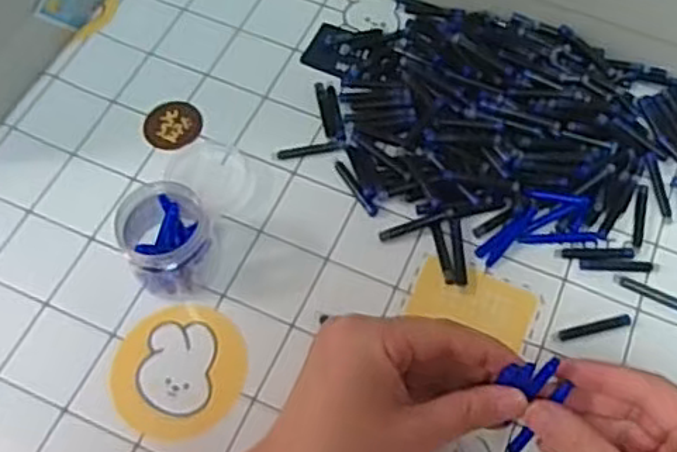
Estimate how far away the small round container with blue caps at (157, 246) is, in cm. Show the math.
Opposite edges: (165, 181), (165, 297)
Actual span: about 7.0 cm
Span in the image = 297 - 181 = 116 px
Focal length: about 810 px
Depth = focal length * actual span / span in the image = 810 * 7.0 / 116 = 48.9 cm
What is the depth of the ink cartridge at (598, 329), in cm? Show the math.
Opposite edges: (556, 337), (631, 318)
Actual span: about 4.7 cm
Span in the image = sqrt((631 - 556)^2 + (337 - 318)^2) = 77 px
Depth = focal length * actual span / span in the image = 810 * 4.7 / 77 = 49.4 cm
